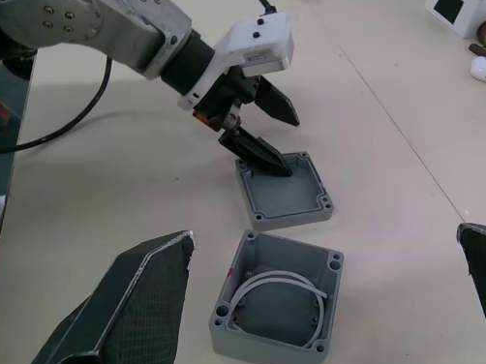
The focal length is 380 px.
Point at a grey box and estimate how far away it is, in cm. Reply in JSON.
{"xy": [276, 316], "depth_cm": 26.4}
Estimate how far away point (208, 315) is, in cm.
27.6
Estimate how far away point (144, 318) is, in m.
0.071
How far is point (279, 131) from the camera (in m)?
0.408
